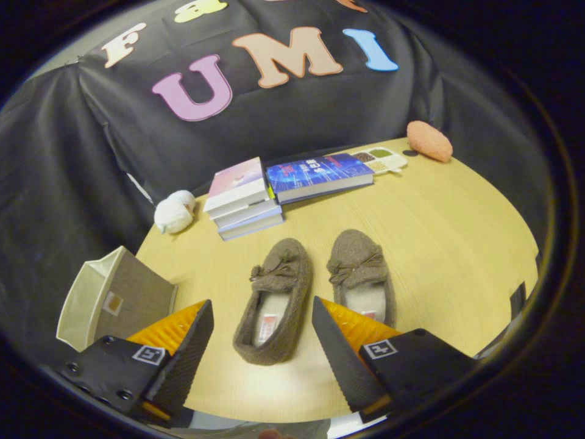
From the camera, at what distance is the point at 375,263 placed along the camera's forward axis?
0.730 ft

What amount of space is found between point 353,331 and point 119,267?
13.59 inches

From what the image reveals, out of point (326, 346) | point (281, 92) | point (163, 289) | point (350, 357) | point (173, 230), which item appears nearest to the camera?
point (350, 357)

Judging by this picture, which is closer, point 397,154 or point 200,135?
point 397,154

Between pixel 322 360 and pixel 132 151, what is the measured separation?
3.400 feet

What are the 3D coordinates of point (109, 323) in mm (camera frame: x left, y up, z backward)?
(259, -175, -155)

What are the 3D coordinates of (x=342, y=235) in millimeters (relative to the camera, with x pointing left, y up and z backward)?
(-78, -27, -300)

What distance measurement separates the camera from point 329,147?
2.513 ft

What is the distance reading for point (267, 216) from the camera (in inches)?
17.30

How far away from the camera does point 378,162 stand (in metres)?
0.529

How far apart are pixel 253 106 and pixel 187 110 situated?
0.876ft

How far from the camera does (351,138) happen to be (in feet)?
2.426

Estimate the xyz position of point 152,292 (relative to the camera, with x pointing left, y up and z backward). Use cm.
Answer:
(26.0, -15.9, -28.4)

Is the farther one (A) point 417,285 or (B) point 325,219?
(B) point 325,219

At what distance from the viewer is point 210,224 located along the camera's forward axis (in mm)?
534

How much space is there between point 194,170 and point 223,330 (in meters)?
0.754

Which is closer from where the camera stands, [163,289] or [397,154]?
[163,289]

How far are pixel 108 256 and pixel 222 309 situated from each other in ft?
0.832

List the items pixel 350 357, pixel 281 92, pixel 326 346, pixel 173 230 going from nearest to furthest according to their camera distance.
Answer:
pixel 350 357
pixel 326 346
pixel 173 230
pixel 281 92

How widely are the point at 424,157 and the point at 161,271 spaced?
2.850ft

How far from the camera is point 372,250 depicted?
0.807 feet

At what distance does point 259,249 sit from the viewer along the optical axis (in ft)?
1.311

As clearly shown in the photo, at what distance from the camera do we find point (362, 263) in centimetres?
23.0
